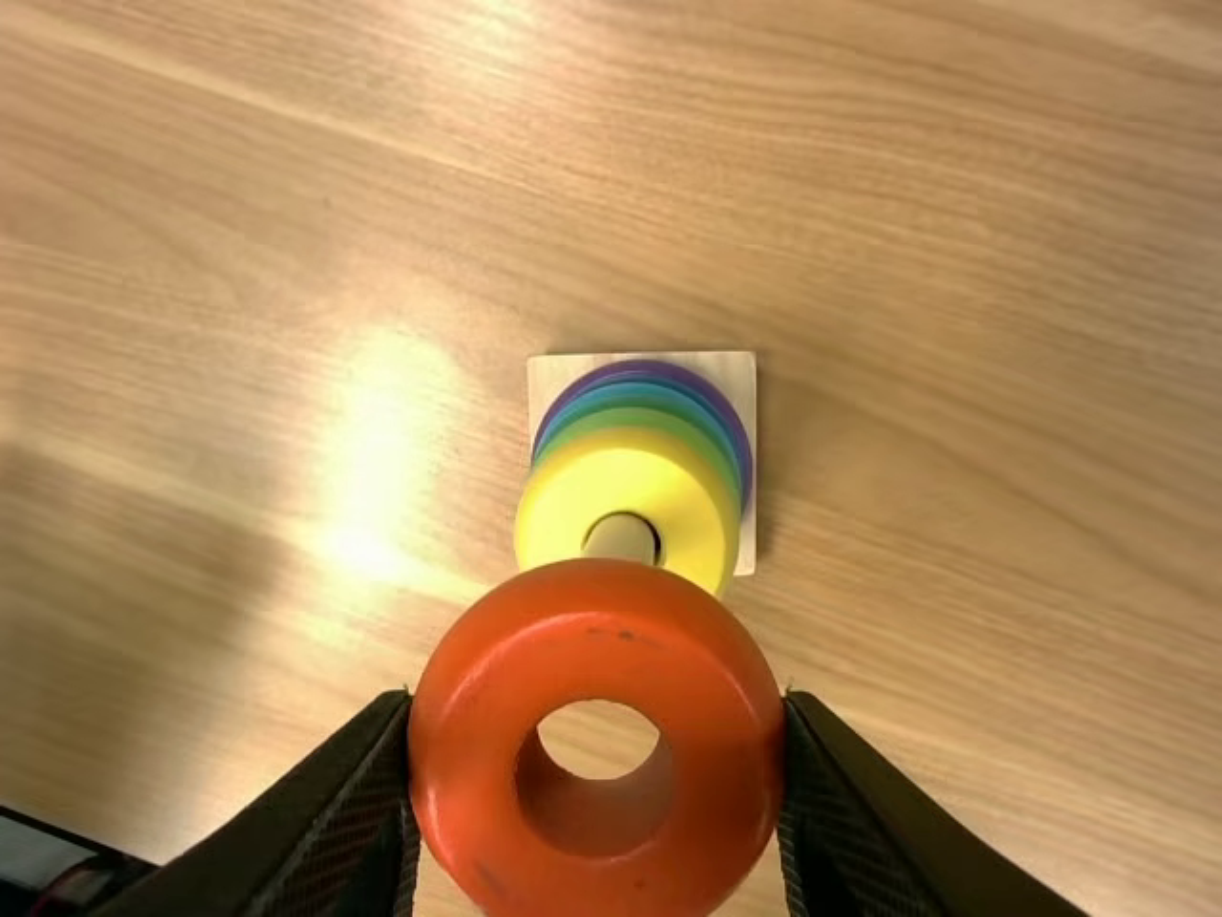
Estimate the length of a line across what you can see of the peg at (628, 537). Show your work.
Physical size ~ 1.4 cm
Opposite edges: (588, 532), (657, 541)
Size in pixels = sqrt((657 - 588)**2 + (541 - 532)**2) = 70 px
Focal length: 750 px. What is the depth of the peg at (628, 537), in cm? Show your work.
Distance from the camera = focal length * physical size / size in pixels = 750 * 1.4 / 70 = 15.0 cm
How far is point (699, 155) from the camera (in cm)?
27.4
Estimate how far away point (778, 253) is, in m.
0.278
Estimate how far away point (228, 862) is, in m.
0.056
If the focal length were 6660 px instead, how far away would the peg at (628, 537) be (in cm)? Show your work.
Distance from the camera = focal length * physical size / size in pixels = 6660 * 1.4 / 70 = 133.2 cm
